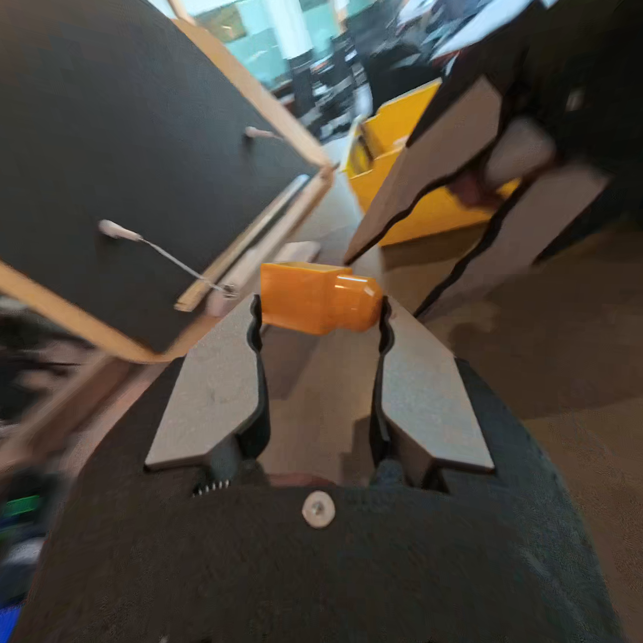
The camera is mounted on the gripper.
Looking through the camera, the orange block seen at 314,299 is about 0.124 meters away.
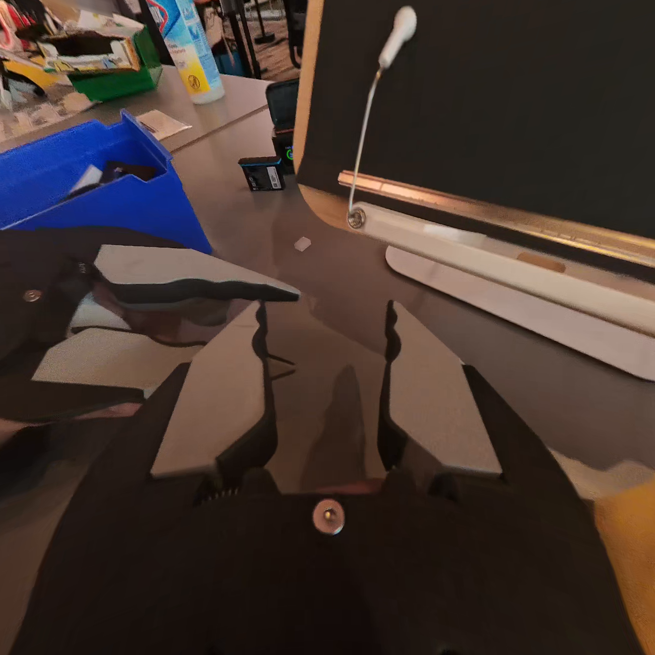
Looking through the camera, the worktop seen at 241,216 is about 0.354 meters away.
